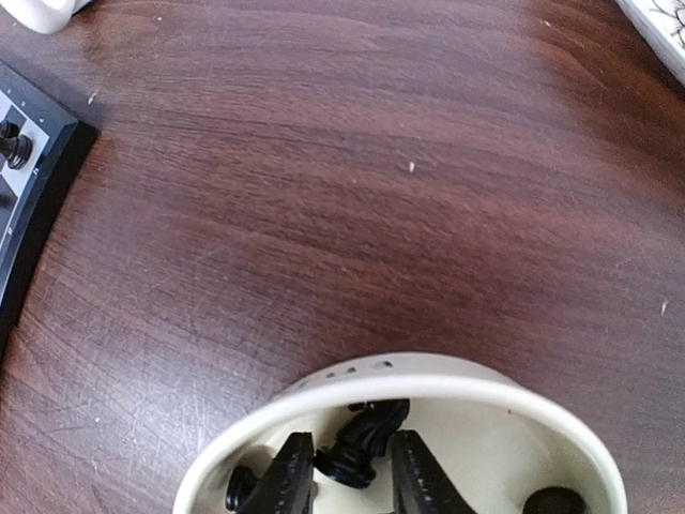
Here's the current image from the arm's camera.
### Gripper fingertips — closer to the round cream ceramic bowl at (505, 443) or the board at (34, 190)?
The round cream ceramic bowl.

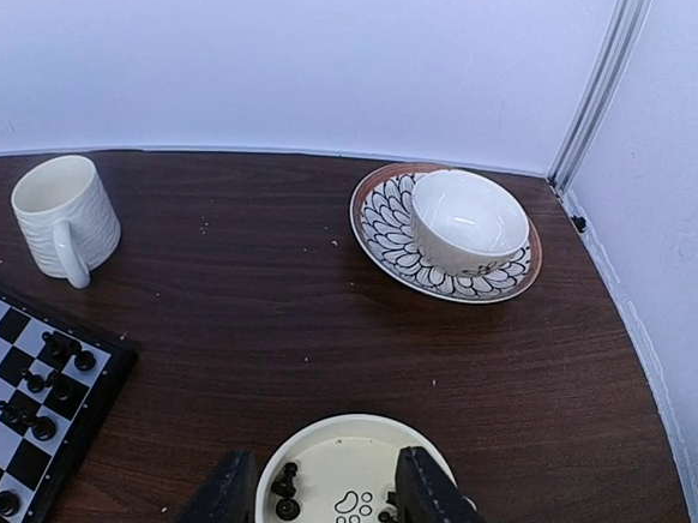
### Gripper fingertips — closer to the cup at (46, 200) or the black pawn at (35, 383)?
The black pawn.

